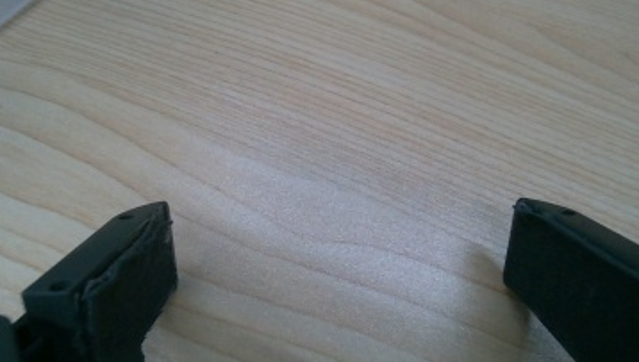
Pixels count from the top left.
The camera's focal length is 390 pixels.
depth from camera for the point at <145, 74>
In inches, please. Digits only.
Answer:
5.3
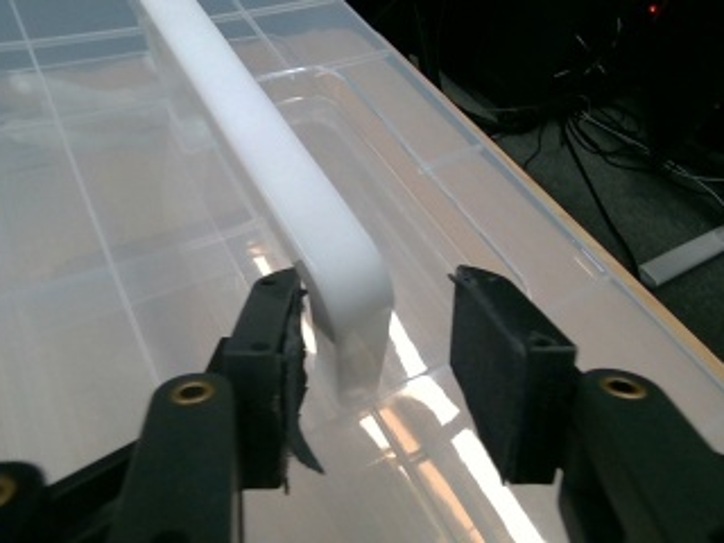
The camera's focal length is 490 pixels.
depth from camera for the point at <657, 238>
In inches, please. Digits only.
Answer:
56.3
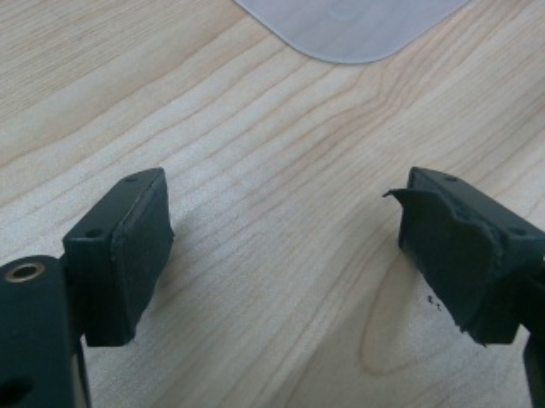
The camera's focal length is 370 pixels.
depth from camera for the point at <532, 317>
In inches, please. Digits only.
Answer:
2.6
